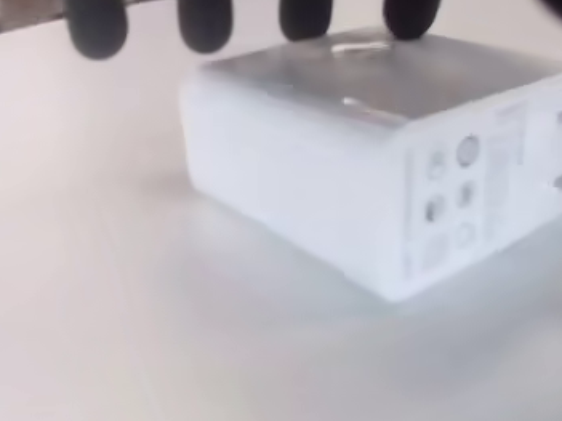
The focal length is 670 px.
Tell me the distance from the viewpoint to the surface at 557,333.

Looks like 8 cm.

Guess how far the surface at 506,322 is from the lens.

Approximately 9 cm.

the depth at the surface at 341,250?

It's about 10 cm away.

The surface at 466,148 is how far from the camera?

The camera is 10 cm from the surface at 466,148.

